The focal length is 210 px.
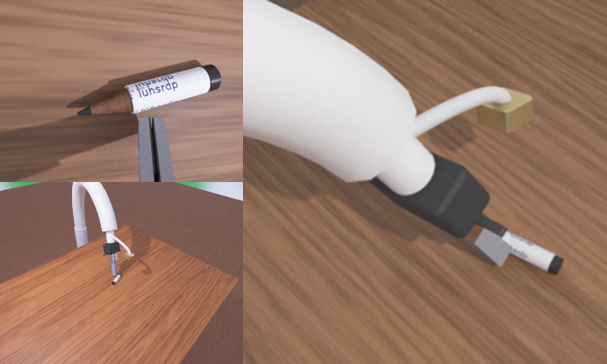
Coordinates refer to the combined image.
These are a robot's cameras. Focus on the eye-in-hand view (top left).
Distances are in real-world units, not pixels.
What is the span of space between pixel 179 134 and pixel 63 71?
0.312 feet

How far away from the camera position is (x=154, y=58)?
141 millimetres

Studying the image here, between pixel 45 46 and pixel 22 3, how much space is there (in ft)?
0.08

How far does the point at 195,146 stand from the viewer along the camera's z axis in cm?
16.0

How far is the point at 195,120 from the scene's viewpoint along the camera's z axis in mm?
156

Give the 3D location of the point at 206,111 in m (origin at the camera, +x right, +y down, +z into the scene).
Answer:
(0.066, 0.016, 0.157)

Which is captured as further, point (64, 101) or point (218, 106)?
point (218, 106)

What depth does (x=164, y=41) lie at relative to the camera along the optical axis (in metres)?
0.14

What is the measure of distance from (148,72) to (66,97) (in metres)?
0.06

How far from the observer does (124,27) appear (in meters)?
0.13

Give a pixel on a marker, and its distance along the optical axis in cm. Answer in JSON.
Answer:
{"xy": [158, 91], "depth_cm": 12.6}

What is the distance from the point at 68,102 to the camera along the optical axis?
0.13 metres

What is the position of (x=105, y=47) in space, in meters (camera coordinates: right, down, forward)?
(-0.010, -0.028, 0.133)

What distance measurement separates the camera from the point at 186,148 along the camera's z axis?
15.9 centimetres

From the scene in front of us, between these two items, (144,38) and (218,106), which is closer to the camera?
(144,38)

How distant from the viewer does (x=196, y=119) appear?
0.16 metres
